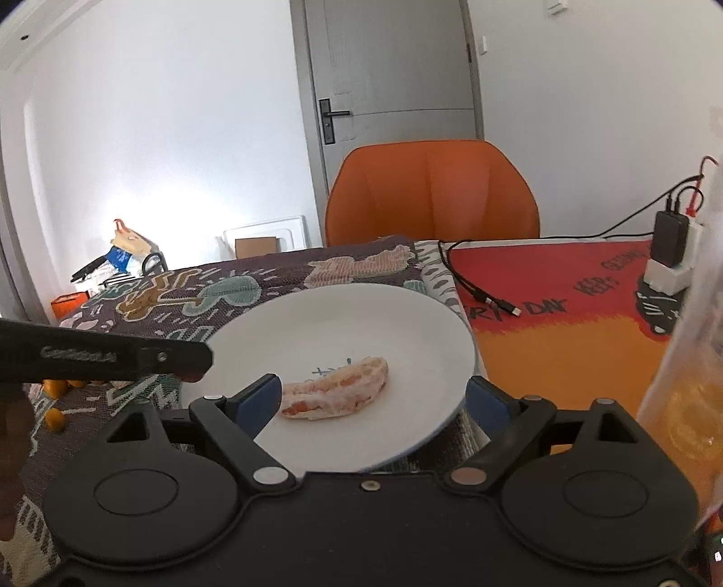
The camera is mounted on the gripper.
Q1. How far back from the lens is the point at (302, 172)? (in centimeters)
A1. Roughly 162.8 cm.

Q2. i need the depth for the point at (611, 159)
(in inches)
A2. 25.2 in or so.

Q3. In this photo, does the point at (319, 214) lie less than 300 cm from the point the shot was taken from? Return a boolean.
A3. true

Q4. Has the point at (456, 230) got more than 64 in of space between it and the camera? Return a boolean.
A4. false

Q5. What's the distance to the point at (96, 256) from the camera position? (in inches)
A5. About 70.7 in.

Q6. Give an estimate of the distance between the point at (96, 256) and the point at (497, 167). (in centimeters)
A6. approx 249.6 cm

